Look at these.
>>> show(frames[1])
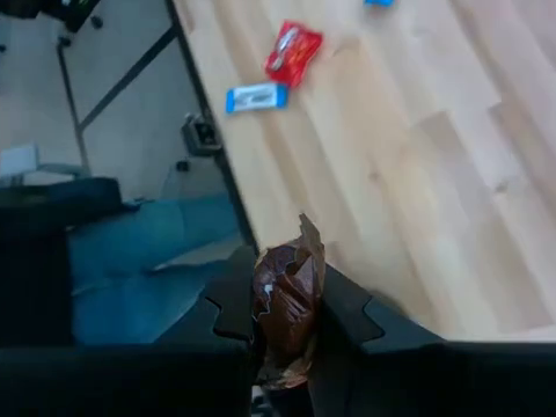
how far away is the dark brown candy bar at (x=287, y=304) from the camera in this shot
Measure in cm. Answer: Along the camera's viewing axis, the dark brown candy bar at (x=287, y=304) is 8.0 centimetres out.
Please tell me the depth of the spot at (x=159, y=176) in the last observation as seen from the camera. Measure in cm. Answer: The distance between the lens and the spot at (x=159, y=176) in the last observation is 194.4 centimetres.
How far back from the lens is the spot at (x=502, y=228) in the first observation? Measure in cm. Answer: The spot at (x=502, y=228) in the first observation is at a depth of 36.0 centimetres.
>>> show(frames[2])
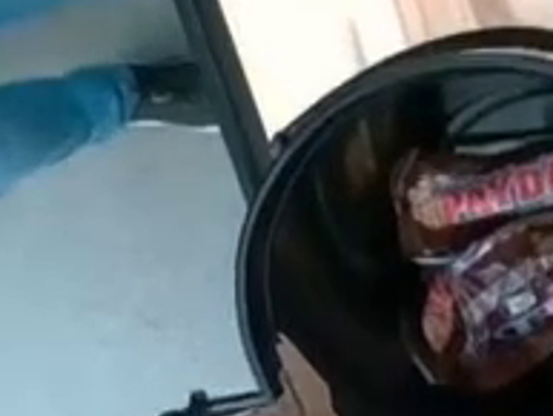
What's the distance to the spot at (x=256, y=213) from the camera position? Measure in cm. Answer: Relative to the camera, the spot at (x=256, y=213) sits at a depth of 28.8 centimetres.
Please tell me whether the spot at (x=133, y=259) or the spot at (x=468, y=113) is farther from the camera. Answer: Comparing the spot at (x=133, y=259) with the spot at (x=468, y=113), the object at greater depth is the spot at (x=133, y=259).
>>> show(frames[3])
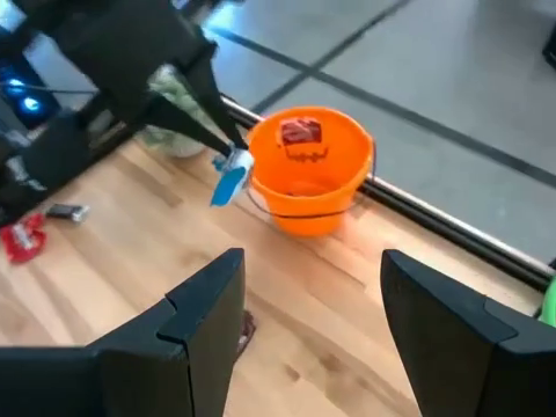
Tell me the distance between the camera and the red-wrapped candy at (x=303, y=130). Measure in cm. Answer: In camera coordinates, the red-wrapped candy at (x=303, y=130) has a depth of 54.6 centimetres.
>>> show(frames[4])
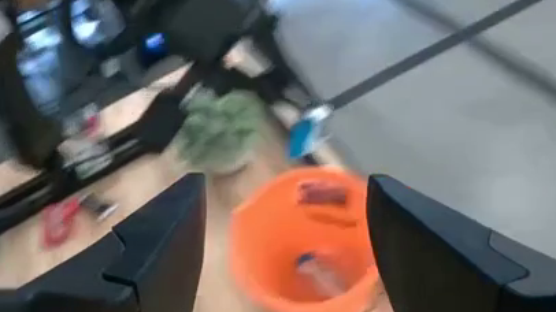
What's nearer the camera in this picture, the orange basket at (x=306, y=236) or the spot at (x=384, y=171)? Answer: In this photo, of the orange basket at (x=306, y=236) and the spot at (x=384, y=171), the one closer to the camera is the orange basket at (x=306, y=236).
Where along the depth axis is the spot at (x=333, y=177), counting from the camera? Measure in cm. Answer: From where the picture was taken, the spot at (x=333, y=177) is about 51.4 centimetres away.
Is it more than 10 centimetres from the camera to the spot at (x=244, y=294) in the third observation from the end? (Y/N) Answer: Y
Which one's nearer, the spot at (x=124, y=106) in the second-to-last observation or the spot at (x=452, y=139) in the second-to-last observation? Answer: In the comparison between the spot at (x=124, y=106) in the second-to-last observation and the spot at (x=452, y=139) in the second-to-last observation, the closer to the camera is the spot at (x=124, y=106) in the second-to-last observation.
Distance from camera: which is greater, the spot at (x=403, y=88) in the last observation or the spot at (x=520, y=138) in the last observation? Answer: Given the spot at (x=403, y=88) in the last observation and the spot at (x=520, y=138) in the last observation, the farther one from the lens is the spot at (x=403, y=88) in the last observation.
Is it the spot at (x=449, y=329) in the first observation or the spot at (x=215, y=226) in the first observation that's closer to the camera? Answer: In the comparison between the spot at (x=449, y=329) in the first observation and the spot at (x=215, y=226) in the first observation, the closer to the camera is the spot at (x=449, y=329) in the first observation.
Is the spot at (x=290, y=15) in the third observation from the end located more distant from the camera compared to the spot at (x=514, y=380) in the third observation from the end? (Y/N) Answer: Y
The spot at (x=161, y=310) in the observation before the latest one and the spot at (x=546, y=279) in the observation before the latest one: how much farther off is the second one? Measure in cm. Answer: The depth of the spot at (x=546, y=279) in the observation before the latest one minus the depth of the spot at (x=161, y=310) in the observation before the latest one comes out to 40.0 centimetres.
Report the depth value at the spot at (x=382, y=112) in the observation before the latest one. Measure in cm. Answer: The depth at the spot at (x=382, y=112) in the observation before the latest one is 191.4 centimetres.
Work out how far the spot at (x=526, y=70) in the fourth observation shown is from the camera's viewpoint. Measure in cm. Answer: From the lens, the spot at (x=526, y=70) in the fourth observation shown is about 180.7 centimetres away.
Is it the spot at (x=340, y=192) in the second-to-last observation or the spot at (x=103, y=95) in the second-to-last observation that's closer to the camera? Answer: From the camera's viewpoint, the closer of the spot at (x=340, y=192) in the second-to-last observation and the spot at (x=103, y=95) in the second-to-last observation is the spot at (x=103, y=95) in the second-to-last observation.
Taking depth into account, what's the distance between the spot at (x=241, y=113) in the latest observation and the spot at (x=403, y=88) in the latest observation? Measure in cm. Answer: In the real scene, the spot at (x=241, y=113) in the latest observation and the spot at (x=403, y=88) in the latest observation are separated by 140.0 centimetres, point to point.
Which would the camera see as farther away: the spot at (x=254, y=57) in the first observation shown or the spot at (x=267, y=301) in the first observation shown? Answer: Given the spot at (x=254, y=57) in the first observation shown and the spot at (x=267, y=301) in the first observation shown, the farther one from the lens is the spot at (x=254, y=57) in the first observation shown.
